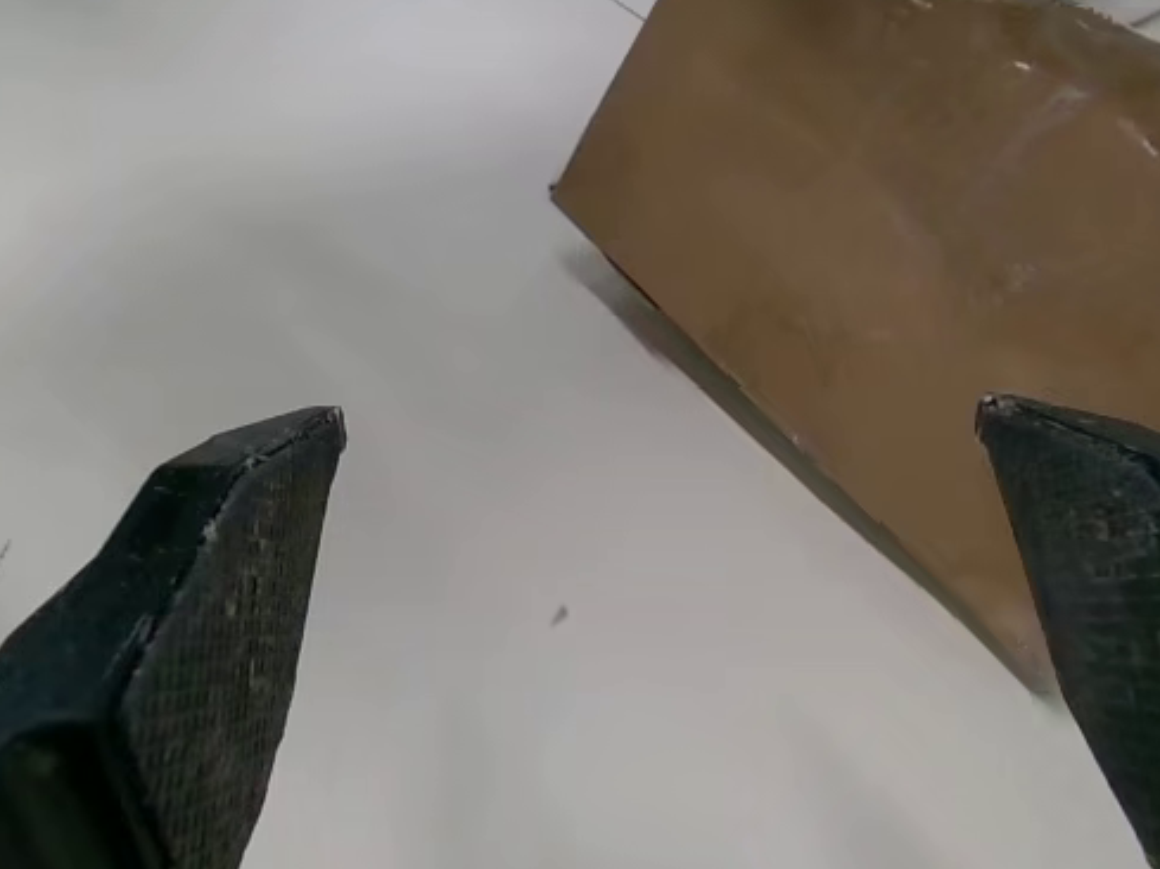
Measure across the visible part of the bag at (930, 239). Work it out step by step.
Physical size ~ 12.7 cm
Endpoints: (760, 408), (1136, 36)
Apparent size = sqrt((1136 - 760)**2 + (408 - 36)**2) = 529 px
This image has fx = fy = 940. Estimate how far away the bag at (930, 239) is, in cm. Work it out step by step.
Depth = focal length * physical size / apparent size = 940 * 12.7 / 529 = 22.6 cm
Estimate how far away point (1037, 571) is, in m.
0.09
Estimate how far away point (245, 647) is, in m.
0.07
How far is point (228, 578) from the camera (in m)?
0.07
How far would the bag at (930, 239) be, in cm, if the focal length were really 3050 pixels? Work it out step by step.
Depth = focal length * physical size / apparent size = 3050 * 12.7 / 529 = 73.2 cm
